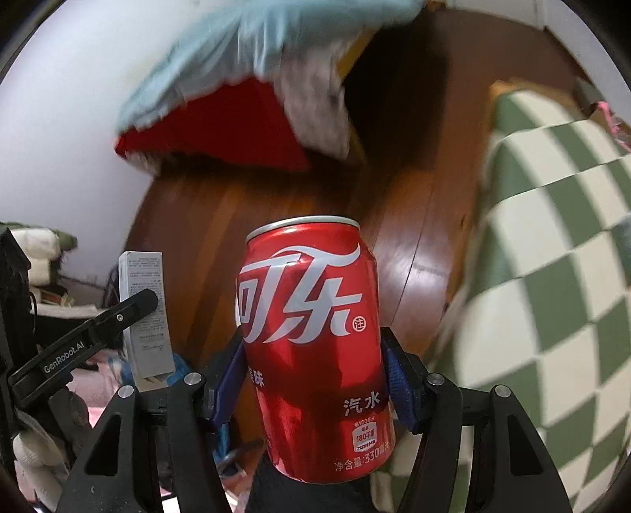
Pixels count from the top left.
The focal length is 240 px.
**Question:** Locate the red cola can and estimate the distance from the camera (inches).
**Answer:** 312,343, 3 in

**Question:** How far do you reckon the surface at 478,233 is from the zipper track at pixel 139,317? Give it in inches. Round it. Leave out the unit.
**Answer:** no zipper track visible

